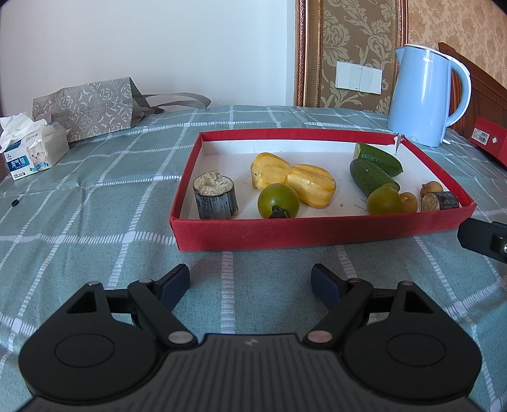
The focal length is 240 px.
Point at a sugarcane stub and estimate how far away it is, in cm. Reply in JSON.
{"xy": [215, 198], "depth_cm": 18.8}
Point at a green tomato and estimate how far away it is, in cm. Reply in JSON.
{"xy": [278, 200], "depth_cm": 18.7}
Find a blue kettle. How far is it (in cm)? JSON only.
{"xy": [425, 95], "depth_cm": 37.0}
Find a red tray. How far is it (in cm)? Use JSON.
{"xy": [317, 233], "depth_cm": 17.1}
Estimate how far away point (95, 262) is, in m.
0.165
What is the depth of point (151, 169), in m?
0.296
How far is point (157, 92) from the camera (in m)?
0.669
